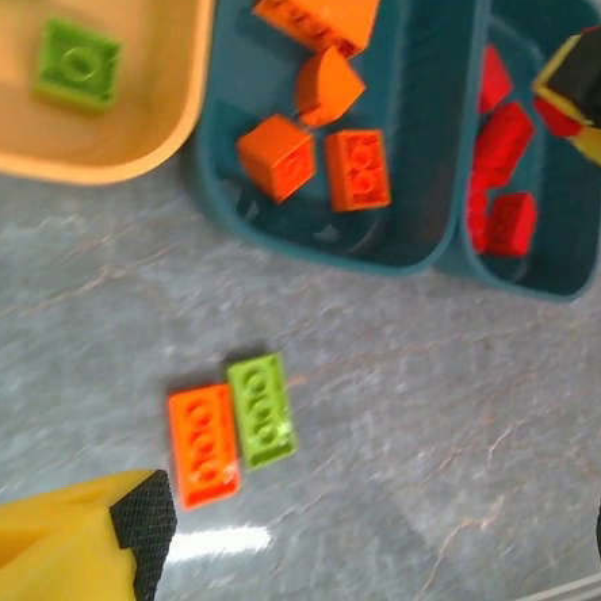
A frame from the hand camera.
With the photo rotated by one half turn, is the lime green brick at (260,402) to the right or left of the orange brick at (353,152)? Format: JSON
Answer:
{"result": "right"}
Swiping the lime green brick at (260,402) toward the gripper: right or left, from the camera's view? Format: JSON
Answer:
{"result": "right"}
